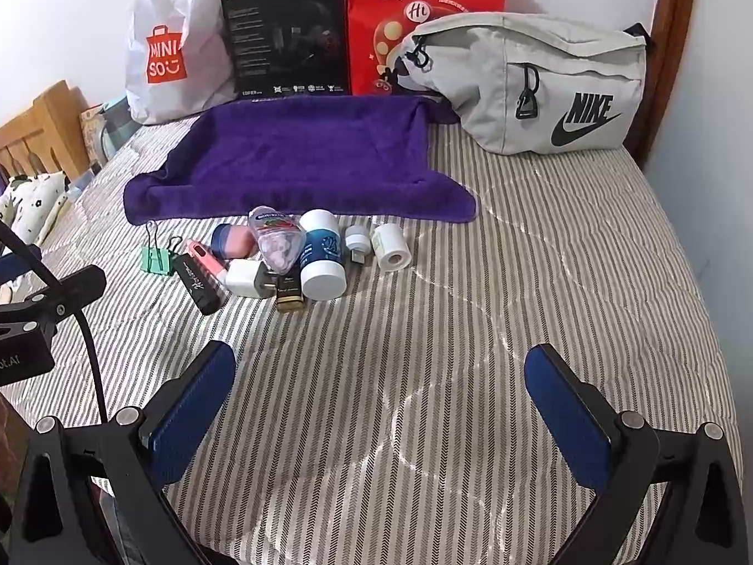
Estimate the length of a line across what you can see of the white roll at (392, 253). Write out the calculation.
True size ~ 4.0 cm
Edges: (383, 224), (398, 269)
Size in pixels = sqrt((398 - 383)**2 + (269 - 224)**2) = 47 px
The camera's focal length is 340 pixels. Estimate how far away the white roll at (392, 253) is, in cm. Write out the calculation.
Distance from the camera = focal length * true size / size in pixels = 340 * 4.0 / 47 = 28.9 cm
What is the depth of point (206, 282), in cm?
27.5
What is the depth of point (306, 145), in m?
0.42
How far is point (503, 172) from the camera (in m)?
0.39
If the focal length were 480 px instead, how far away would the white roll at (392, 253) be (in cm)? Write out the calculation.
Distance from the camera = focal length * true size / size in pixels = 480 * 4.0 / 47 = 40.9 cm
